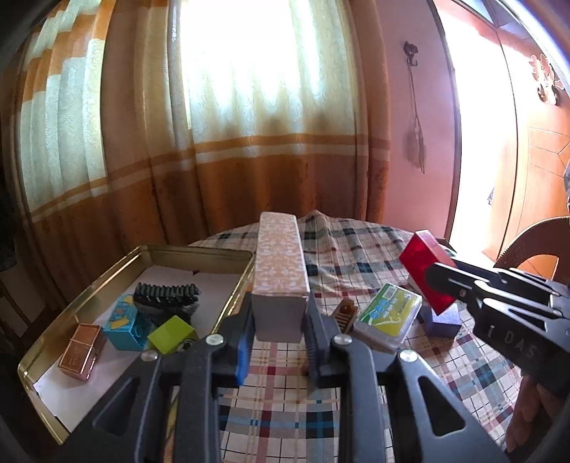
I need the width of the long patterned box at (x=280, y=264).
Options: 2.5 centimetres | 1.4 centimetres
2.5 centimetres
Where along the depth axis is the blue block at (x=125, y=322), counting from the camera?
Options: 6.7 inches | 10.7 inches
6.7 inches
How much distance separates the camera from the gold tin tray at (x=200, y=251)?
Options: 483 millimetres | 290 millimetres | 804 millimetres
290 millimetres
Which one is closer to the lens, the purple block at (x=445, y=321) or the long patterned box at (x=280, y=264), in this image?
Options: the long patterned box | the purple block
the long patterned box
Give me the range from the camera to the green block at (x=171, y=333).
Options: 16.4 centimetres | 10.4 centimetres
16.4 centimetres
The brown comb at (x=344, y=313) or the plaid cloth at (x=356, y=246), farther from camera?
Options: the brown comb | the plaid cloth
the plaid cloth
